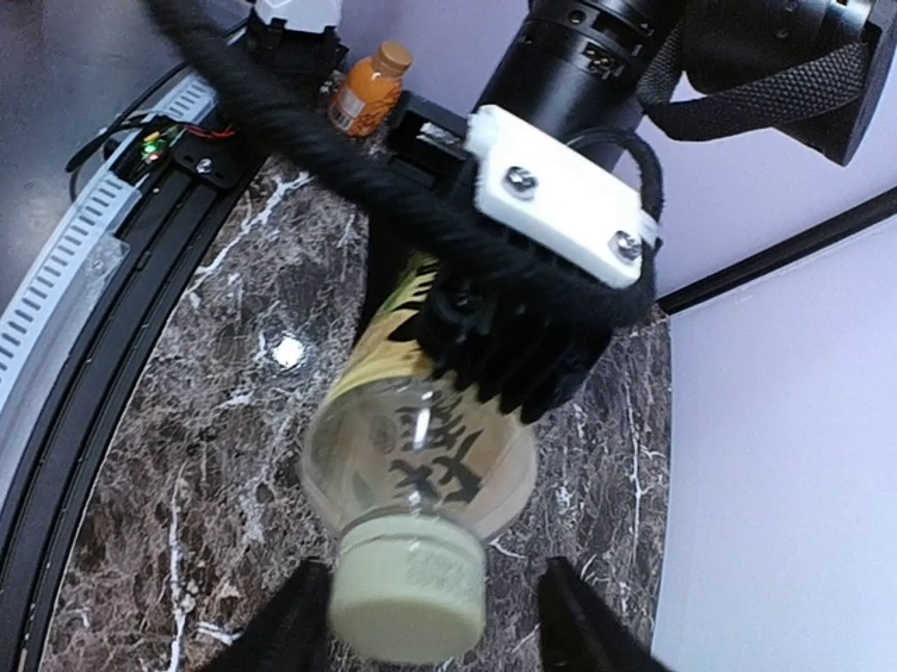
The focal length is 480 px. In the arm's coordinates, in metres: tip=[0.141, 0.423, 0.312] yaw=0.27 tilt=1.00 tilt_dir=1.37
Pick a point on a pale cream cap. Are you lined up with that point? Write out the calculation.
Pale cream cap: pixel (409, 581)
Going straight down, the gripper lands at: (436, 580)
Error right in the picture ≈ -0.017 m
Error up in the picture ≈ 0.003 m
Picture right, in the arm's axes = (cos(yaw), sin(yaw)) = (cos(0.27), sin(0.27)) = (0.964, 0.267)
Picture up, in the arm's axes = (-sin(yaw), cos(yaw)) = (-0.267, 0.964)
Move = error right * picture right + error up * picture up = -0.017 * (0.964, 0.267) + 0.003 * (-0.267, 0.964) = (-0.017, -0.002) m
Goal = tip + move = (0.141, 0.423) + (-0.017, -0.002) = (0.124, 0.421) m
Length of the move = sqrt((-0.017)^2 + (-0.002)^2) = 0.017 m
Lined up (within 0.02 m)? 0.017 < 0.02, so yes
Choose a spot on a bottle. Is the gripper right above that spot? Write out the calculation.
Bottle: pixel (418, 472)
Going straight down, the gripper lands at: (436, 580)
Error right in the picture ≈ -0.008 m
Error up in the picture ≈ 0.023 m
Picture right, in the arm's axes = (cos(yaw), sin(yaw)) = (cos(0.27), sin(0.27)) = (0.964, 0.267)
Picture up, in the arm's axes = (-sin(yaw), cos(yaw)) = (-0.267, 0.964)
Move = error right * picture right + error up * picture up = -0.008 * (0.964, 0.267) + 0.023 * (-0.267, 0.964) = (-0.014, 0.020) m
Goal = tip + move = (0.141, 0.423) + (-0.014, 0.020) = (0.127, 0.443) m
Length of the move = sqrt((-0.014)^2 + 0.020^2) = 0.024 m
Lined up (within 0.02 m)? 0.024 >= 0.02, so no
